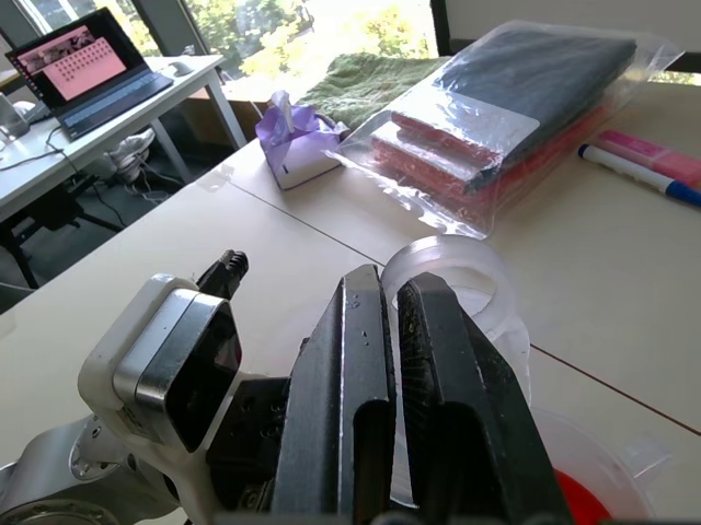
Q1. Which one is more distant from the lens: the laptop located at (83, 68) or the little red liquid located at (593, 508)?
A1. the laptop

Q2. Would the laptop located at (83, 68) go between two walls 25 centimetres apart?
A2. nope

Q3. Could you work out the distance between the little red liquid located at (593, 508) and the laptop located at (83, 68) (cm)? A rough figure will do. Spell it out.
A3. one hundred sixty-six centimetres

